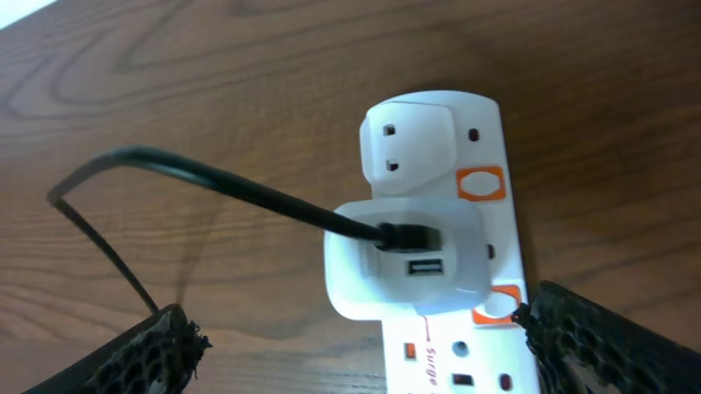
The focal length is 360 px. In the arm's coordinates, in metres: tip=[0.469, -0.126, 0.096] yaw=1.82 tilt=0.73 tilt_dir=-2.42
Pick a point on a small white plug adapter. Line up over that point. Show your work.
Small white plug adapter: at (386, 285)
Where the gripper would land: (393, 308)
Gap right in the image ~ -0.002 m
Gap up in the image ~ 0.009 m
Image right, in the arm's axes = (cos(yaw), sin(yaw)) = (cos(1.82), sin(1.82)) = (-0.247, 0.969)
Image up, in the arm's axes = (-sin(yaw), cos(yaw)) = (-0.969, -0.247)
Move = gap right * image right + gap up * image up = -0.002 * (-0.247, 0.969) + 0.009 * (-0.969, -0.247) = (-0.008, -0.004) m
New position = tip + move = (0.469, -0.126) + (-0.008, -0.004) = (0.461, -0.130) m
Distance to move = sqrt((-0.008)**2 + (-0.004)**2) = 0.009 m
Lined up before moving (within 0.02 m)? 0.009 < 0.02, so yes
